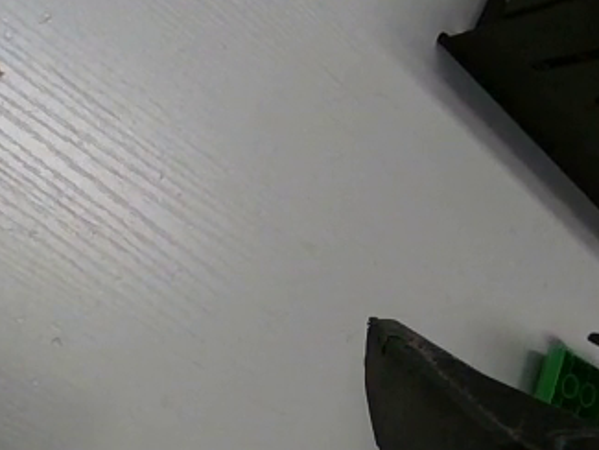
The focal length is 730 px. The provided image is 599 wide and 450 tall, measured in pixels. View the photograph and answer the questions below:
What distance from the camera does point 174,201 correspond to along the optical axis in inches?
11.73

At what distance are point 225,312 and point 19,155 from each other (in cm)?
11.0

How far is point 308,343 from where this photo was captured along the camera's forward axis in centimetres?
33.7

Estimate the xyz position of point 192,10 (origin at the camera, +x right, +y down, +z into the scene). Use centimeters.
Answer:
(-4.5, -9.0, 30.3)

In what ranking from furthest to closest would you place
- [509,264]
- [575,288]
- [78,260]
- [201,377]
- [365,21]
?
[575,288] > [509,264] > [365,21] > [201,377] > [78,260]

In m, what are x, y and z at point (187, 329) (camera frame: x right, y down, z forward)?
(-0.048, 0.044, 0.301)

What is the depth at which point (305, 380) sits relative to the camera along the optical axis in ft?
1.103

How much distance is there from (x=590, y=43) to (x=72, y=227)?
0.774ft

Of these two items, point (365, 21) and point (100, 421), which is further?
point (365, 21)

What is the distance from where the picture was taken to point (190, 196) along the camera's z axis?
302 mm

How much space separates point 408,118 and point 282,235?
0.093m

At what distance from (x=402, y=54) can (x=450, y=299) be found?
0.127m

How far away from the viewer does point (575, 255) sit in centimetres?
44.7

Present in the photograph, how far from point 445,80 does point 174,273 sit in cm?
17.9

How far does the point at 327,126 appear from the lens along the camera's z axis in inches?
13.52

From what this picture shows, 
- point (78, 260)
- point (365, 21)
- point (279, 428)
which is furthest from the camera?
point (365, 21)

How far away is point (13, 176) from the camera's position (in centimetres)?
25.9

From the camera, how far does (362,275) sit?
35.5cm

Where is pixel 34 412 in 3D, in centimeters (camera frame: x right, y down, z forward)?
(-10.1, 7.2, 26.3)

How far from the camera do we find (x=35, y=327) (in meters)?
0.264

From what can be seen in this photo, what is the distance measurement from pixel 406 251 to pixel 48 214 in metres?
0.181

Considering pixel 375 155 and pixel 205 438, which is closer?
pixel 205 438
